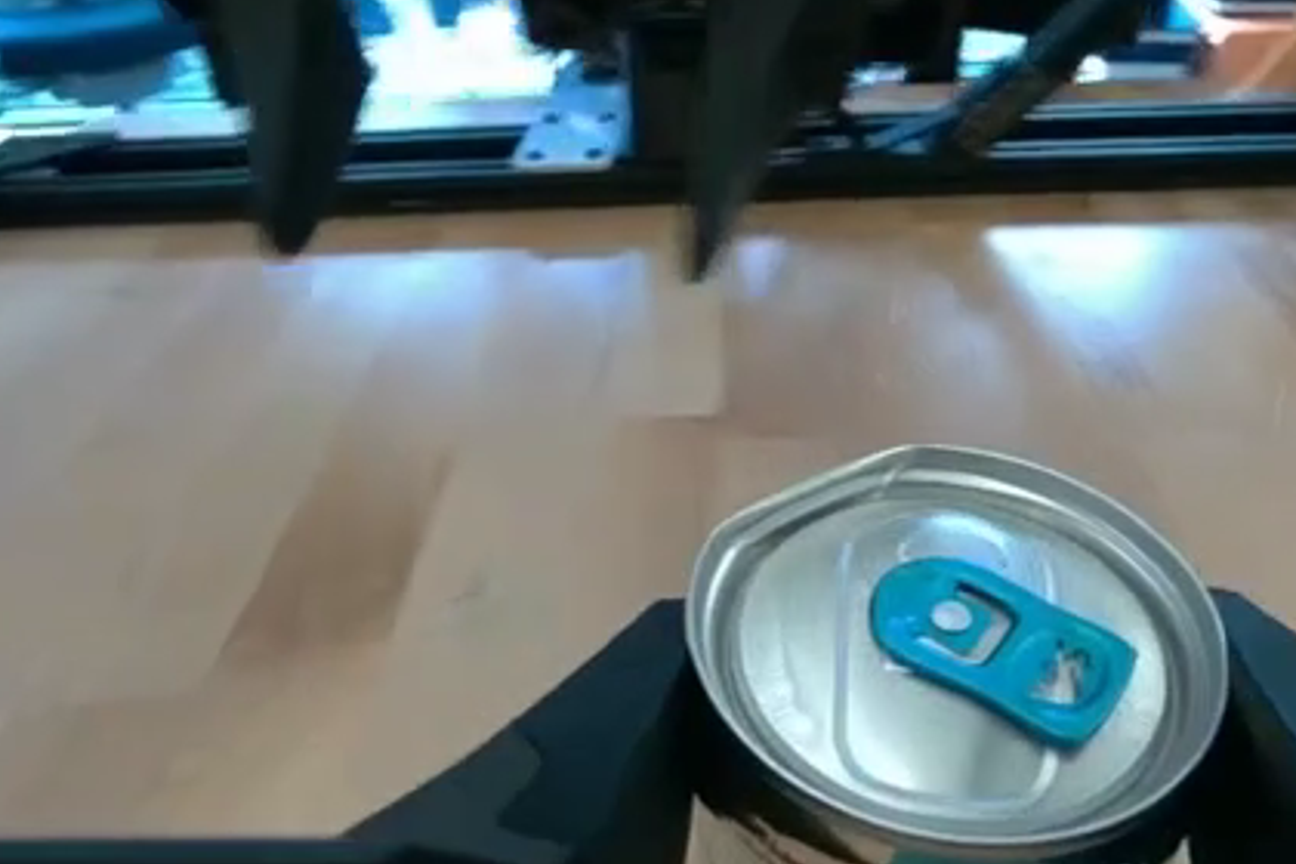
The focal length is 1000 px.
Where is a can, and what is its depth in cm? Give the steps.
Position in the image: (945, 837)
Edge pixels: (708, 729), (1214, 729)
Span in pixels = 1214 - 708 = 506 px
Physical span ≈ 4.0 cm
Distance from the camera = focal length · physical span / span in pixels = 1000 · 4.0 / 506 = 7.9 cm
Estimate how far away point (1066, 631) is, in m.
0.090
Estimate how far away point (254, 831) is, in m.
0.236
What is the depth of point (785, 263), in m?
0.459
